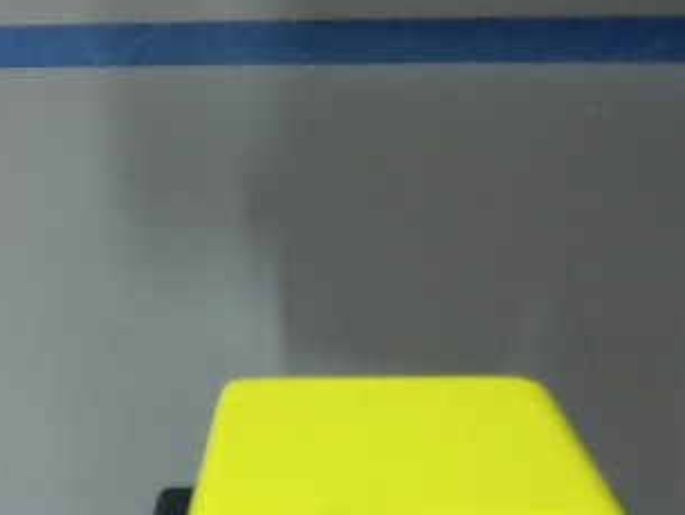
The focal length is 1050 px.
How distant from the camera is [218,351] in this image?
9.16 inches

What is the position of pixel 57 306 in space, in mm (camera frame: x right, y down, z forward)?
(-63, 11, 231)

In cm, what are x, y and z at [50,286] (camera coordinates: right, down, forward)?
(-6.4, 0.6, 23.0)

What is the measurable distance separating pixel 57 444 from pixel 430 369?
86 millimetres

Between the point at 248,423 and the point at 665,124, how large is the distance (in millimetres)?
123

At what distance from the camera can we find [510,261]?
0.738 ft

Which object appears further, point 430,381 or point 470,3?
point 470,3

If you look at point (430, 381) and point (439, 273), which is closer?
point (430, 381)

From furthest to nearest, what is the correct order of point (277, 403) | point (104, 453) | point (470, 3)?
point (104, 453) > point (470, 3) > point (277, 403)

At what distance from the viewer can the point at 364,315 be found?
0.752 ft

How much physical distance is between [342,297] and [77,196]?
61mm

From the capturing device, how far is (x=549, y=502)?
0.390 feet

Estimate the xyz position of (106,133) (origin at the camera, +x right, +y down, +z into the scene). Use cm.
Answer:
(-5.1, -2.6, 22.3)

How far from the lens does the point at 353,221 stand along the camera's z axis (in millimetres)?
224

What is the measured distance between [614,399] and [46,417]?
12.6cm

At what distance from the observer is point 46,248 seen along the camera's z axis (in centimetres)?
22.8

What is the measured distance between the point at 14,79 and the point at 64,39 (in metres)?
0.01

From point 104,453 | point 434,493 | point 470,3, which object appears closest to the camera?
point 434,493

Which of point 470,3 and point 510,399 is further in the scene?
point 470,3

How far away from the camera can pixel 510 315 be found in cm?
22.8

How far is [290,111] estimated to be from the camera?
0.22 meters

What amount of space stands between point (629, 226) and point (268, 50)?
0.08m

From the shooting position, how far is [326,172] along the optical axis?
22.2 centimetres
